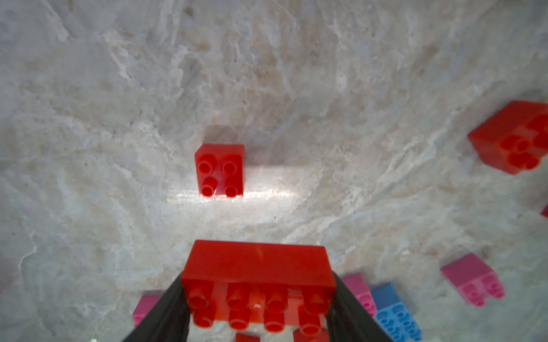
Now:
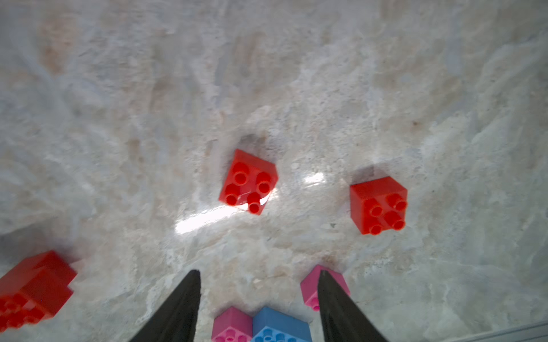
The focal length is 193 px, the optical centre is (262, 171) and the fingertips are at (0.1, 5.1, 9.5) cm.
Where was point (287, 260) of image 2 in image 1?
[451, 240]
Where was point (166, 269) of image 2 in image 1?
[335, 209]
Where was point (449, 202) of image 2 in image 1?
out of view
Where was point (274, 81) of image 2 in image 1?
out of view
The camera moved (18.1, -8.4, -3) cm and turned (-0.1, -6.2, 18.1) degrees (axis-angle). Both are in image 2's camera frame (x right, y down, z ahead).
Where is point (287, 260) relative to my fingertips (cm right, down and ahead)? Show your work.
In image 1: (451, 240)
Lens distortion: small
Without the rotation = (451, 240) rotated by (0.1, 6.2, -18.1) degrees = (511, 175)
Shift in x = 511 − 287 = 224 px
Pixels from centre = 511 − 262 = 249 px
Depth = (focal length × move right − pixels from centre × move ahead) ÷ shift = (193 × 18.1 − 249 × (-3)) ÷ 224 = (3493.3 − (-747)) ÷ 224 = 4240.3 ÷ 224 = 18.9 cm
Right of the camera ≈ 2.5 cm
Down from the camera ≈ 8.2 cm
Offset = (right, down, depth) − fingertips = (2.5, 8.2, 18.9) − (0.1, 5.1, 9.5) = (2.4, 3.1, 9.4) cm
Is that point where the fingertips would close? no
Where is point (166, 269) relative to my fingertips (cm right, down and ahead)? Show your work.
In image 1: (335, 209)
Lens distortion: small
Without the rotation = (335, 209) rotated by (0.1, 6.2, -18.1) degrees = (368, 181)
Shift in x = 368 − 166 = 202 px
Pixels from centre = 368 − 262 = 106 px
Depth = (focal length × move right − pixels from centre × move ahead) ÷ shift = (193 × 18.1 − 106 × (-3)) ÷ 202 = (3493.3 − (-318)) ÷ 202 = 3811.3 ÷ 202 = 18.9 cm
Right of the camera ≈ -9.4 cm
Down from the camera ≈ 9.0 cm
Offset = (right, down, depth) − fingertips = (-9.4, 9.0, 18.9) − (0.1, 5.1, 9.5) = (-9.5, 3.9, 9.4) cm
Is that point where the fingertips would close? no
